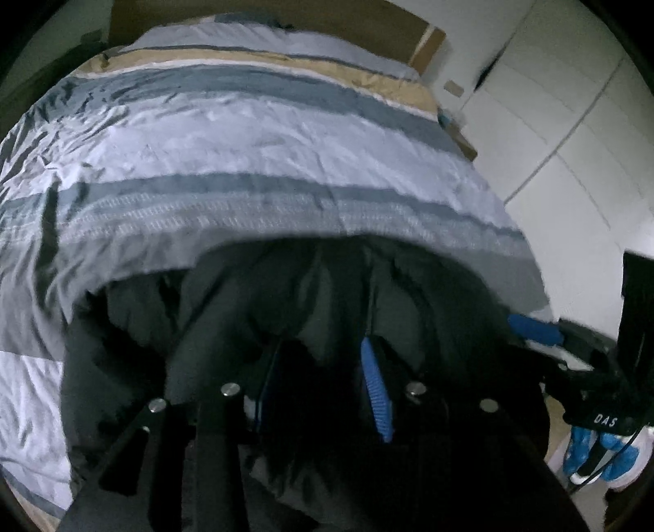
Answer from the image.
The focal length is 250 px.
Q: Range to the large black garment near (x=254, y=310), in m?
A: 0.14 metres.
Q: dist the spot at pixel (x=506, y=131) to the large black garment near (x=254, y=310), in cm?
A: 179 centimetres.
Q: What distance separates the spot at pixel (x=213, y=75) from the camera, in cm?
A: 51 centimetres.
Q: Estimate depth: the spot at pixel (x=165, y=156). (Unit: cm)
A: 31 centimetres.
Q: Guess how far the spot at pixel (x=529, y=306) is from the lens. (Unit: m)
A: 0.45 metres.
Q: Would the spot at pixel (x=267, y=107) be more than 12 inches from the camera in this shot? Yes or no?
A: Yes.
